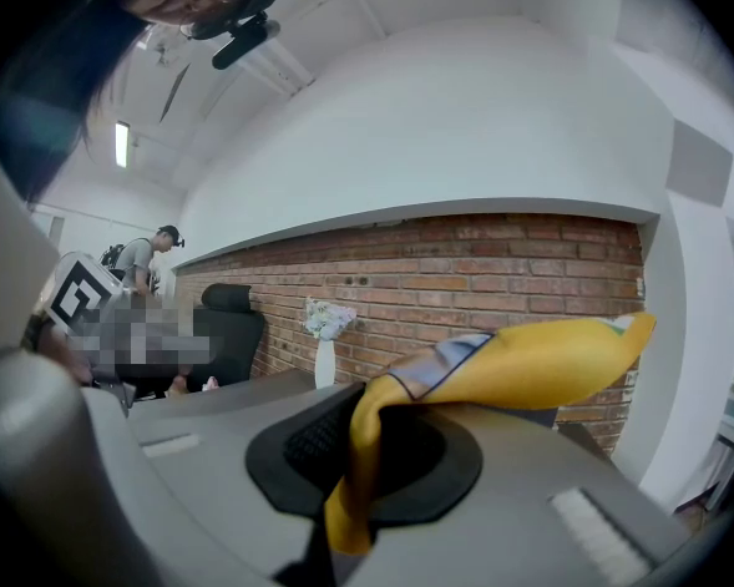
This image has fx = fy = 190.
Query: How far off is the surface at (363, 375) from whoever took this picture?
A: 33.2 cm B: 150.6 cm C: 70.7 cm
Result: C
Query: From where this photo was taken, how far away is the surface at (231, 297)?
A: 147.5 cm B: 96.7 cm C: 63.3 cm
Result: B
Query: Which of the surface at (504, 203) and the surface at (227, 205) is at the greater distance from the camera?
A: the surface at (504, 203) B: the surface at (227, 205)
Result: B
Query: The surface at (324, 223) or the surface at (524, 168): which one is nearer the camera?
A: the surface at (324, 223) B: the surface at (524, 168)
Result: B
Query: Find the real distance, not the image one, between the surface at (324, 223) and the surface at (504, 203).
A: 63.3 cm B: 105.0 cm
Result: A
